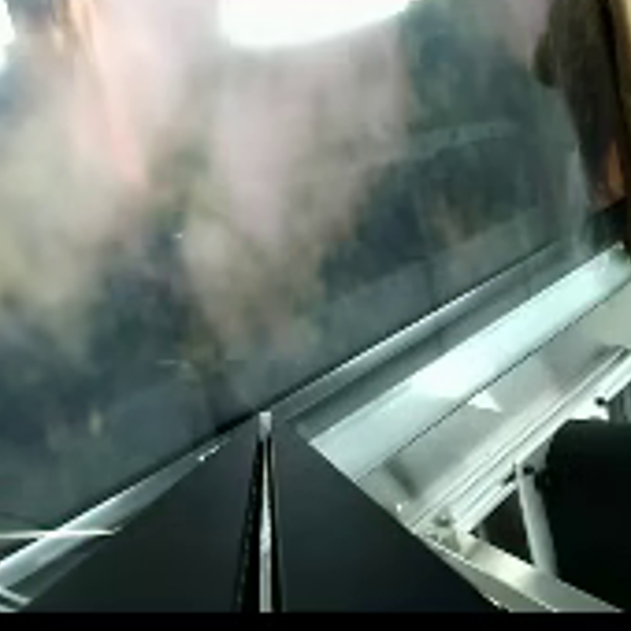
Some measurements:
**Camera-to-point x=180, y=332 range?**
Around 44.6 centimetres

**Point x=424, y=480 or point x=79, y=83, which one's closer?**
Point x=79, y=83

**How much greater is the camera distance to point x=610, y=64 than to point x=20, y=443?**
Around 41.9 centimetres

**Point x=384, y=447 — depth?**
Around 56.6 centimetres

